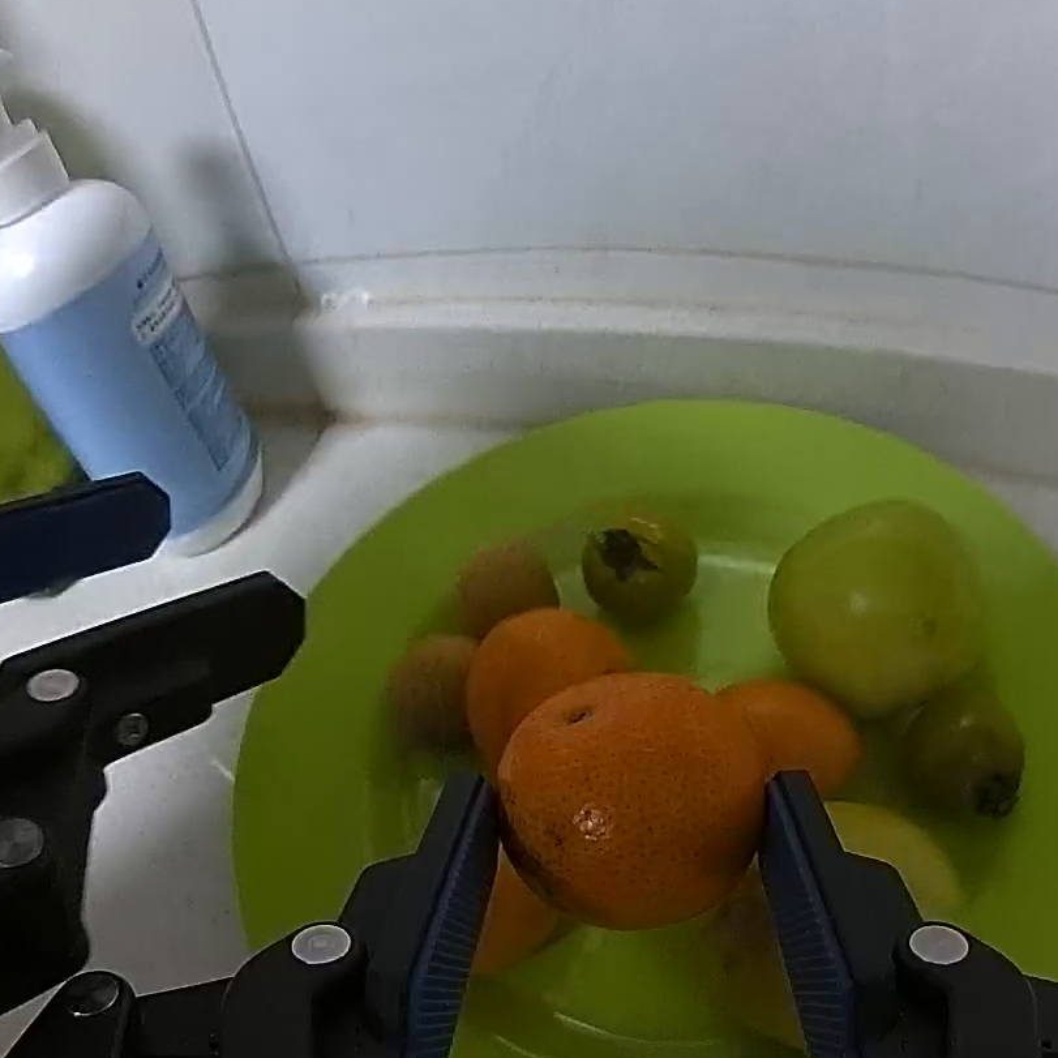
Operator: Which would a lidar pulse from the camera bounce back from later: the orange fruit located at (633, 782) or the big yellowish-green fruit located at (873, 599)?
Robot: the big yellowish-green fruit
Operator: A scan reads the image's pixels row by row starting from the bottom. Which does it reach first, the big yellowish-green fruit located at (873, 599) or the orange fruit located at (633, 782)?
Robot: the orange fruit
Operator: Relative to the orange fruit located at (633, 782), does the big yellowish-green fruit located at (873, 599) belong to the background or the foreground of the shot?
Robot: the background
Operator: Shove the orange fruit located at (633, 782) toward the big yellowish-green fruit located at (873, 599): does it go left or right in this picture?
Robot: right
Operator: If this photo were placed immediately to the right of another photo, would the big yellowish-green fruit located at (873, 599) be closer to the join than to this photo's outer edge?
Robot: no
